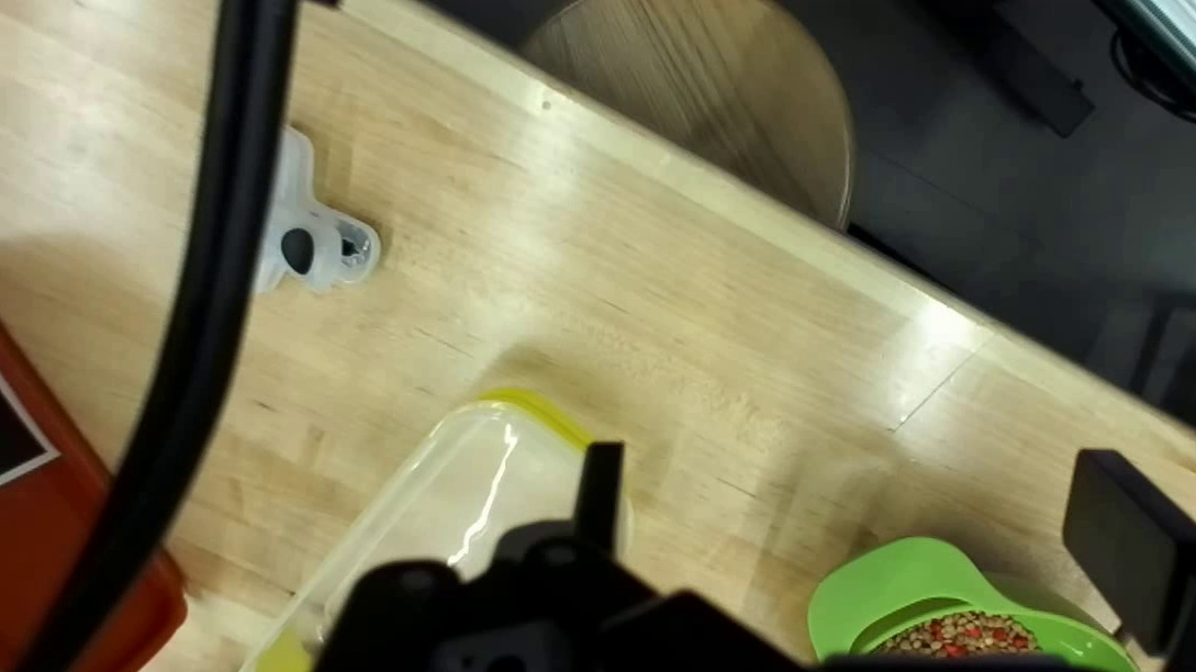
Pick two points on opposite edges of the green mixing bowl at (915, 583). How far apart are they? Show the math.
Real size ≈ 14.0 cm
Edges: (814, 593), (1087, 615)
Size in the image = sqrt((1087 - 814)^2 + (615 - 593)^2) = 274 px
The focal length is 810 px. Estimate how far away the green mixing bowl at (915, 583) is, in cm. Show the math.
Depth = focal length * real size / size in the image = 810 * 14.0 / 274 = 41.4 cm
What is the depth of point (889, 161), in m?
1.384
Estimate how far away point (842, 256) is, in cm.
41.9
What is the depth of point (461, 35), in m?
0.386
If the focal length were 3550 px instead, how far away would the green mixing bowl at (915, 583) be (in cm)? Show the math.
Depth = focal length * real size / size in the image = 3550 * 14.0 / 274 = 181.4 cm
